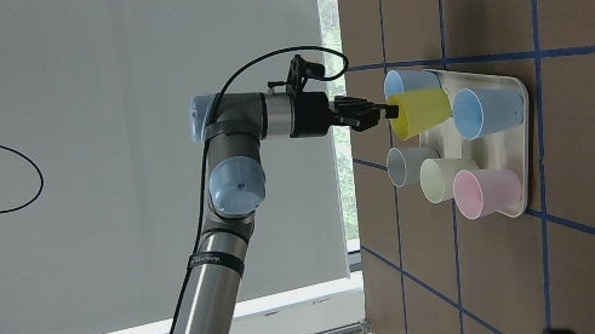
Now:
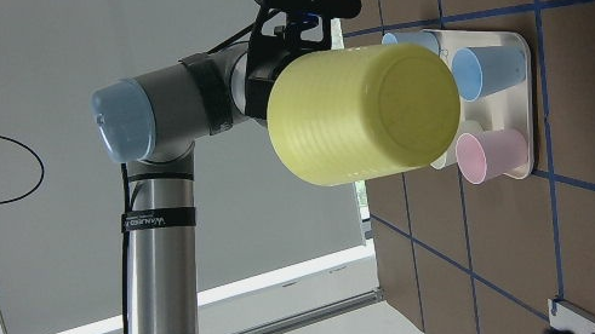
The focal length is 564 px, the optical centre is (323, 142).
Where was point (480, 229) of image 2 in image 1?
[471, 264]
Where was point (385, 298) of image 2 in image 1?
[371, 330]
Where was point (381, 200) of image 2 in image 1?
[372, 231]
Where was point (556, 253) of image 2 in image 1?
[545, 291]
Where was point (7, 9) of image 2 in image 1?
[13, 22]
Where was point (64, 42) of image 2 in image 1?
[66, 58]
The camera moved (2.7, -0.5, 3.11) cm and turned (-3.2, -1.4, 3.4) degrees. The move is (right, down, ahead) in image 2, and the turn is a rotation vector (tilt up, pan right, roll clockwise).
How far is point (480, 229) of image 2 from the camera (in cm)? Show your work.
In image 1: (471, 264)
Lens distortion: small
With the camera's turn undone = (471, 264) rotated by (3.2, 1.4, -3.4) degrees = (490, 223)
Disparity in x = 490 − 480 = 10 px
Pixels from centre = 490 − 323 = 167 px
Depth = (focal length × move right − pixels from centre × move ahead) ÷ disparity = (564 × 2.7 − 167 × 3.11) ÷ 10 = (1522.8 − 519.37) ÷ 10 = 1003.43 ÷ 10 = 100.3 cm
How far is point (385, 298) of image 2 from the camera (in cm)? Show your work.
In image 1: (371, 330)
Lens distortion: small
With the camera's turn undone = (371, 330) rotated by (3.2, 1.4, -3.4) degrees = (394, 293)
Disparity in x = 394 − 385 = 9 px, too small to triangulate
Depth by eye ≈ 153.0 cm
